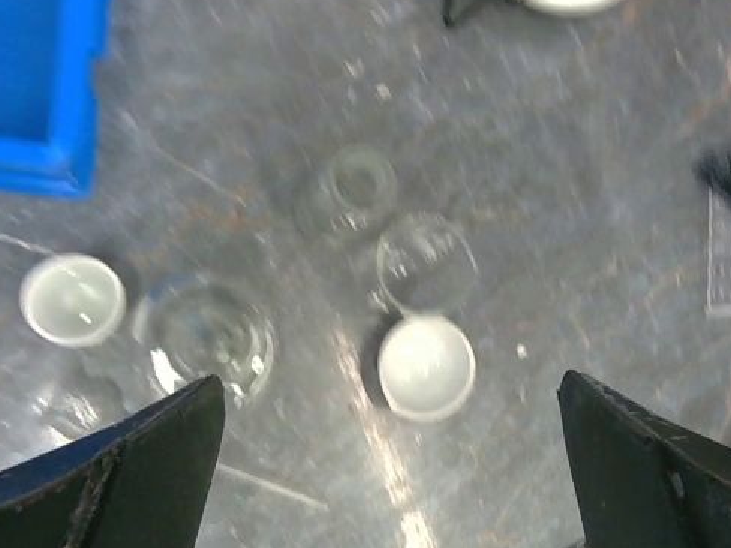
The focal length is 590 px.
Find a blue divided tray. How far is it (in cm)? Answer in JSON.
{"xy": [8, 29], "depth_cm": 31.7}
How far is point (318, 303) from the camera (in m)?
0.373
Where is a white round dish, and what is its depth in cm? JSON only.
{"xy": [427, 360], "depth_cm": 38.1}
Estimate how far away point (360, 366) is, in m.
0.380
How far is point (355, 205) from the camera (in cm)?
38.2
